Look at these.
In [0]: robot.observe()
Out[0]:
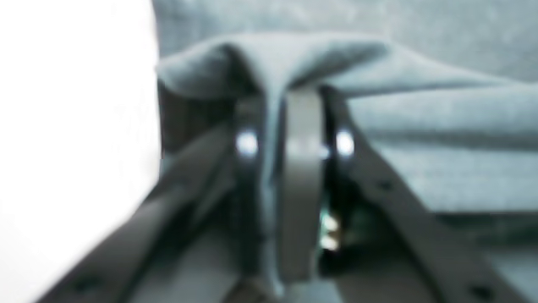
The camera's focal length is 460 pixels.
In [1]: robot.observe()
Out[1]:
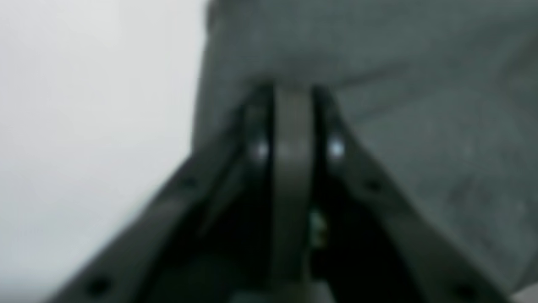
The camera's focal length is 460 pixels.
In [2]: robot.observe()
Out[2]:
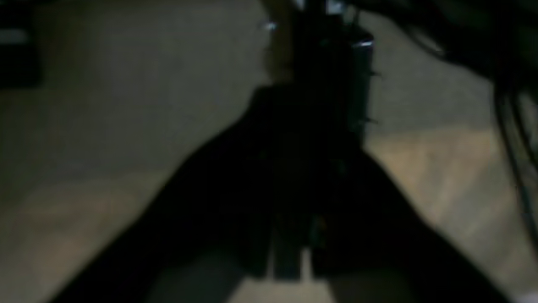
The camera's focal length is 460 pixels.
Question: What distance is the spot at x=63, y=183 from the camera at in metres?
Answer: 0.517

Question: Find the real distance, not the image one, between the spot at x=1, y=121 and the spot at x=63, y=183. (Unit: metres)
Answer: 0.091

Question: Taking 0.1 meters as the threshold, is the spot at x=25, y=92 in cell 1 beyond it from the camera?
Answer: nope

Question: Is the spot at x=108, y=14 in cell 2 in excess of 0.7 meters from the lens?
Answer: nope

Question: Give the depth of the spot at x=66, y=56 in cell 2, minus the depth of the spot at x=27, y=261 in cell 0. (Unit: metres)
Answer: 0.264

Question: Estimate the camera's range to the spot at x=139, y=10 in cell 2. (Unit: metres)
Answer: 0.442

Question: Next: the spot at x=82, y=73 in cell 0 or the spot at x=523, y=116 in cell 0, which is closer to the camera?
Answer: spot at x=523, y=116 in cell 0

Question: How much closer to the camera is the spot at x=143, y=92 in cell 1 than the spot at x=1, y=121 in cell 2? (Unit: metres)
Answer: 0.380

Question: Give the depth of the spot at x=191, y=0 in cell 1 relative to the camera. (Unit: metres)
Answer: 0.093

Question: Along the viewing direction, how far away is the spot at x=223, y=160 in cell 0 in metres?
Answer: 0.095

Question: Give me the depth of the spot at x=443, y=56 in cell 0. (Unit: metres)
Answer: 0.169

